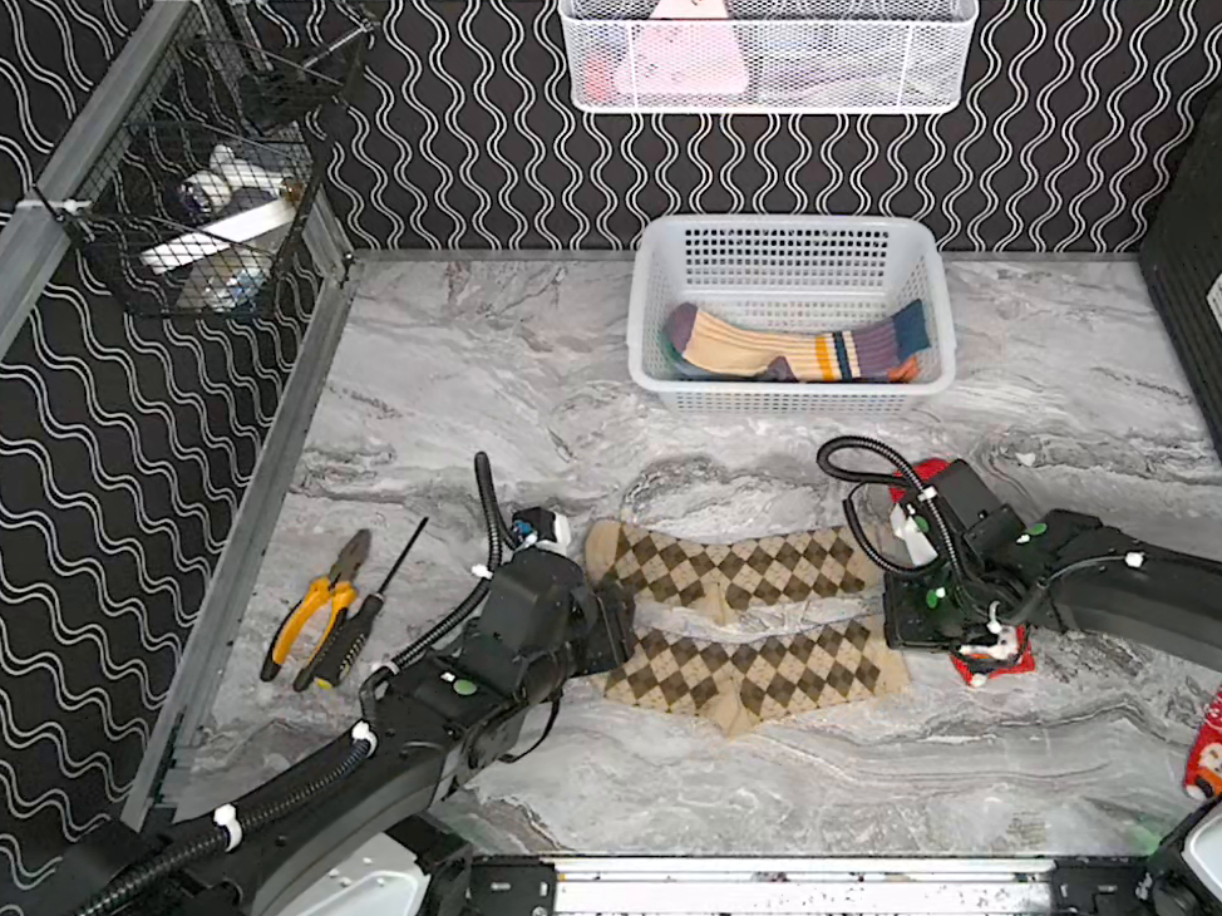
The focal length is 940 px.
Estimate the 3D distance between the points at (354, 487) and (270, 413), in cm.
18.6
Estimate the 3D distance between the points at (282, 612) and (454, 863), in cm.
36.6
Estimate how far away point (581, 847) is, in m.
0.799
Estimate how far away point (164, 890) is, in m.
0.453
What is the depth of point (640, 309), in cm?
103.6
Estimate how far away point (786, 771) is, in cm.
83.9
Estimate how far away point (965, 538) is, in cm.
71.9
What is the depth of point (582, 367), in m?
1.113
